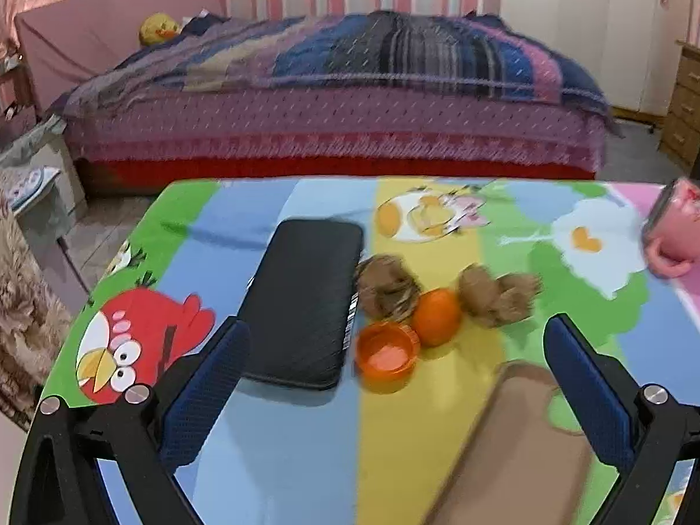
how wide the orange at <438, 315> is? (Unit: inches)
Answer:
1.4 in
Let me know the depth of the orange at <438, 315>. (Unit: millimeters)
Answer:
229 mm
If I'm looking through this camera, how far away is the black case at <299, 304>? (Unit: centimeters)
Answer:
24.0 cm
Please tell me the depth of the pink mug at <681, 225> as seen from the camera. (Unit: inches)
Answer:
10.2 in
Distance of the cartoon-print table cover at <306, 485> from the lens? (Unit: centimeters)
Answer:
15.2 cm
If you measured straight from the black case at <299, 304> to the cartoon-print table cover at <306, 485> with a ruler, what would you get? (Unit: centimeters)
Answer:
12.4 cm
